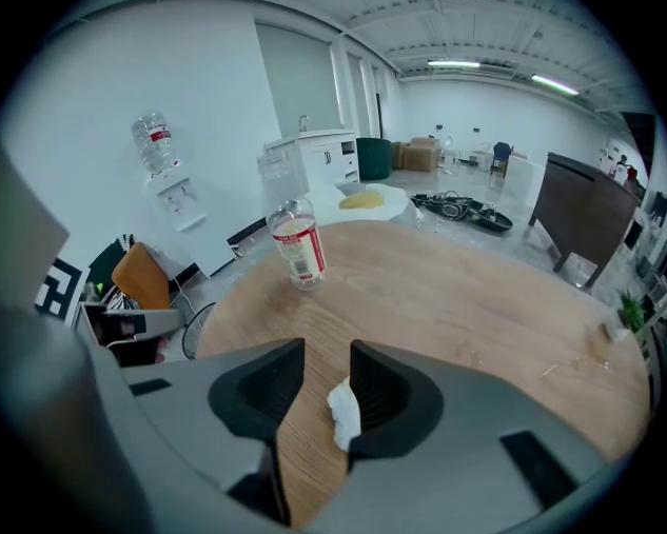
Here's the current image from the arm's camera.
- Camera distance of the spot at pixel (x=425, y=209)? Use a full sentence.
- As far as I can tell, the spot at pixel (x=425, y=209) is 133.6 centimeters from the camera.
- distance the bottle near (x=294, y=244) and the spot at pixel (x=187, y=322)
Use a full sentence. Write 'N/A' for anything that's not in the picture.
- Measured in 3D, the distance from the bottle near (x=294, y=244) to the spot at pixel (x=187, y=322) is 111.9 centimeters.
